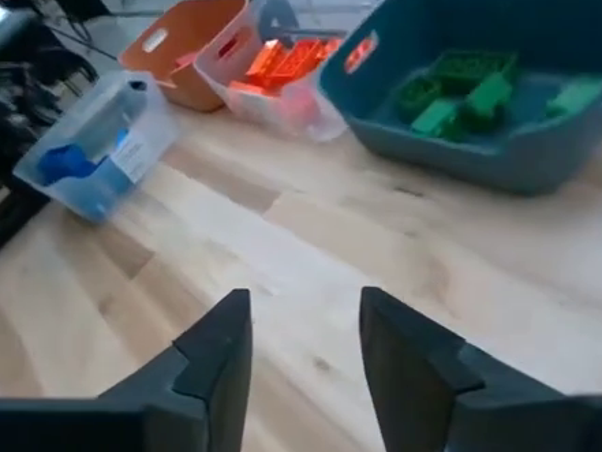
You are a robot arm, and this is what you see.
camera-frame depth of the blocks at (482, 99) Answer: Approx. 14.3 in.
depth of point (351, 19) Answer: Approx. 20.4 in.
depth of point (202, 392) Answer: Approx. 2.4 in.
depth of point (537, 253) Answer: Approx. 12.0 in.
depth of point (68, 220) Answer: Approx. 22.6 in.
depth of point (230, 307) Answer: Approx. 3.6 in.
